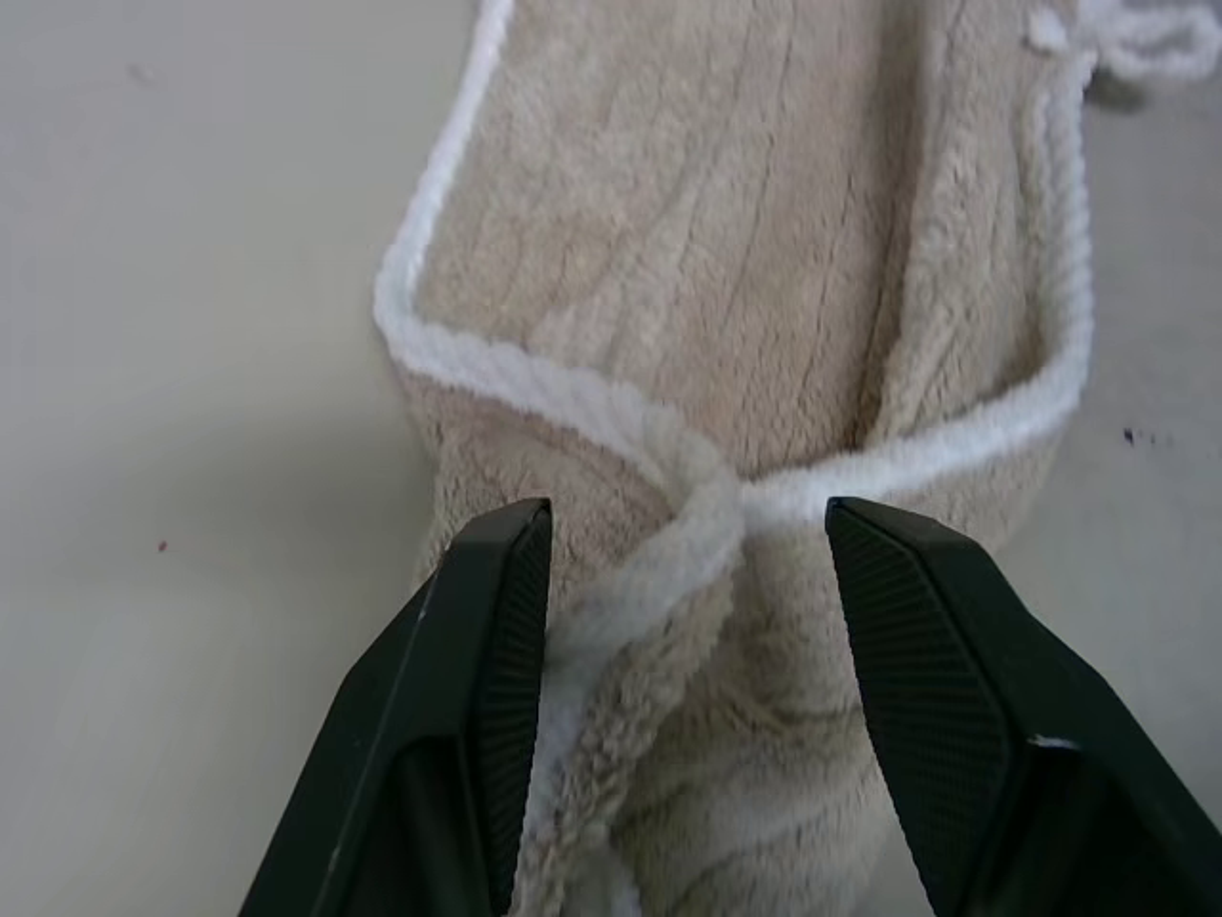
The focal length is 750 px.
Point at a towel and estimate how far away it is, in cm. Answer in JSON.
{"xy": [736, 262], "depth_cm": 16.0}
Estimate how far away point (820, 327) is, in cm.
15.1
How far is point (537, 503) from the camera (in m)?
0.085
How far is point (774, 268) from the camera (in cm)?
15.9
